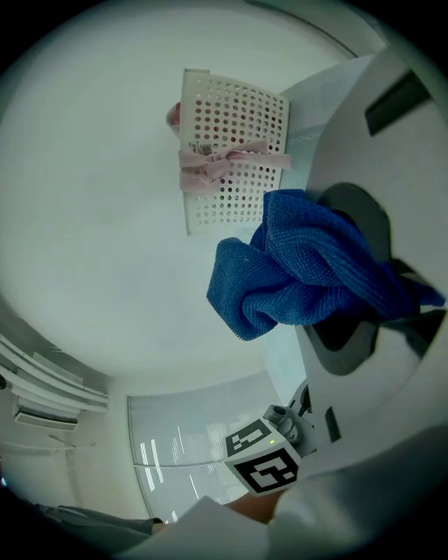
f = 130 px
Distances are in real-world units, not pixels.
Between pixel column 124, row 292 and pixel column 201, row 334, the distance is 63.6 cm.
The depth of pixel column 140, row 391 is 144.4 cm.
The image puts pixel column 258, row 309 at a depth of 7.9 cm.
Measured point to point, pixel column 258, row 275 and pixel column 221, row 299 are 3.0 cm apart.
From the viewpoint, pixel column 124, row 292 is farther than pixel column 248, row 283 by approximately 50.1 cm.
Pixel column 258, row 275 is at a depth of 7.9 cm.
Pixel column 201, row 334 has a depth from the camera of 98.1 cm.
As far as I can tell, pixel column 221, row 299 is 9.0 cm from the camera.
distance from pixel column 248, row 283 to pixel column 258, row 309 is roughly 1.7 cm
